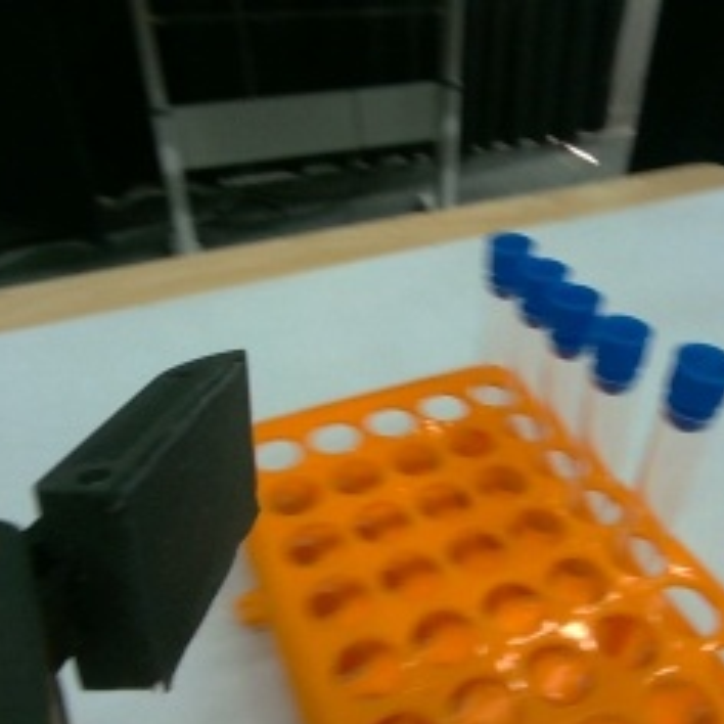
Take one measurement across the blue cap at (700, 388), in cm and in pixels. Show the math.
True span ≈ 1.2 cm
Opposite edges: (674, 375), (723, 400)
Apparent span = √((723 − 674)² + (400 − 375)²) = 55 px
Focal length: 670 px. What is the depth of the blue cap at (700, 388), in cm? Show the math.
Depth = focal length × true span ÷ apparent span = 670 × 1.2 ÷ 55 = 14.6 cm
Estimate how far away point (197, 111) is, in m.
1.590
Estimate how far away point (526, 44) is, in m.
2.331
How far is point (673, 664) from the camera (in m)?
0.180
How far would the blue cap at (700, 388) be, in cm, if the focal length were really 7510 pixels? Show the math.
Depth = focal length × true span ÷ apparent span = 7510 × 1.2 ÷ 55 = 163.9 cm
